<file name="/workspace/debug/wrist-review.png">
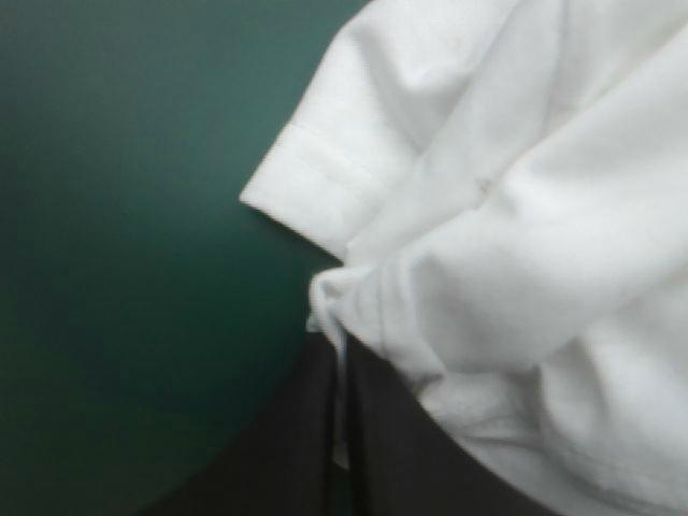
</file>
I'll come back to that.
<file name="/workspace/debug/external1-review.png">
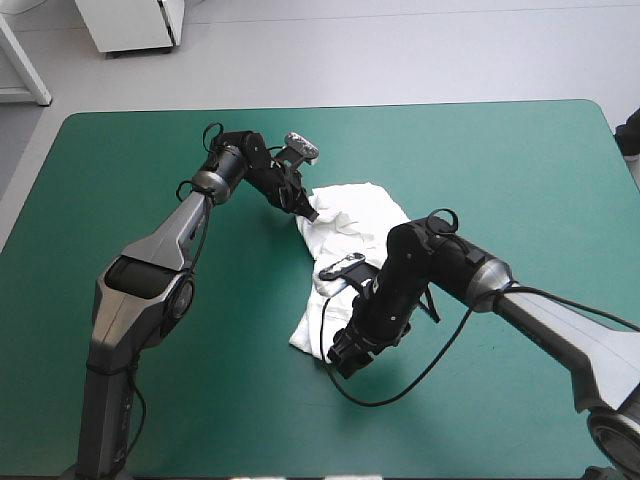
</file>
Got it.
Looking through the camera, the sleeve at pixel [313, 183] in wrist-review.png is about 12.0 centimetres away.
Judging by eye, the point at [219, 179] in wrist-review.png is 12.0 centimetres from the camera.
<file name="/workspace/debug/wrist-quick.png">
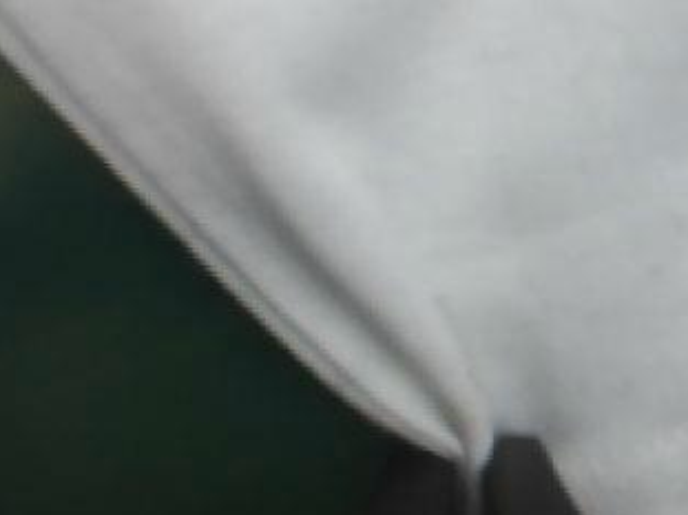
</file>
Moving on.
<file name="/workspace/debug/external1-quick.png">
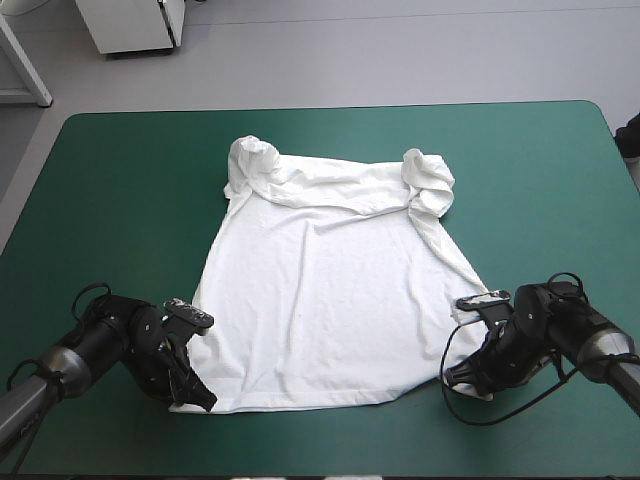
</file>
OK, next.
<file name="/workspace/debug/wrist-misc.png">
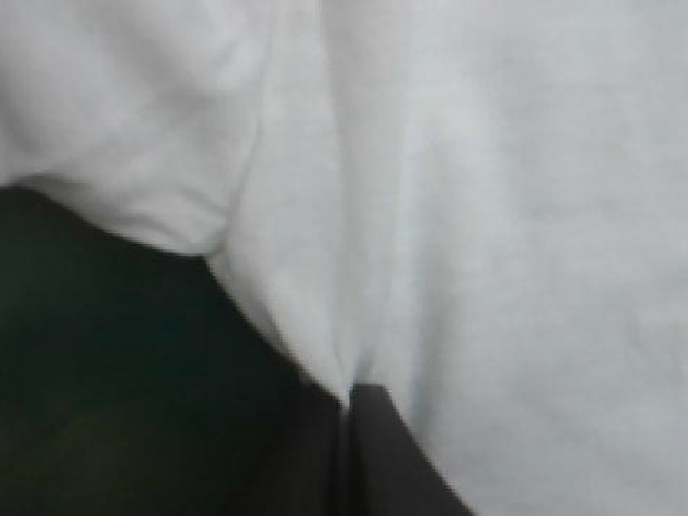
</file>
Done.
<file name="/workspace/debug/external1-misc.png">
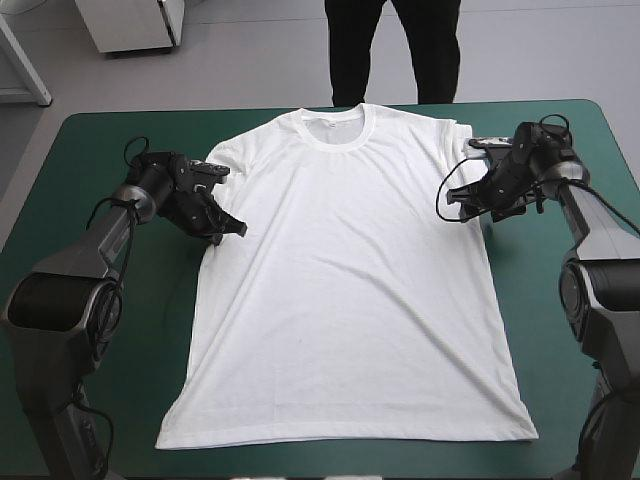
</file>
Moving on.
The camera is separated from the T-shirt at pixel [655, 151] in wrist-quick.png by 9.7 centimetres.
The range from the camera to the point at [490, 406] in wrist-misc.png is 12.3 centimetres.
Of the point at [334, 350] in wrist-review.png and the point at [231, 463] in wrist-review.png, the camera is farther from the point at [334, 350] in wrist-review.png.
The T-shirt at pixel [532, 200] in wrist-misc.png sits 11.9 centimetres from the camera.
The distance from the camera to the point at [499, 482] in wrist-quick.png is 10.3 centimetres.
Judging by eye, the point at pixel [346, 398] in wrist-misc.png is 11.0 centimetres from the camera.
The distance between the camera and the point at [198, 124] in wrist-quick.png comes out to 9.4 centimetres.
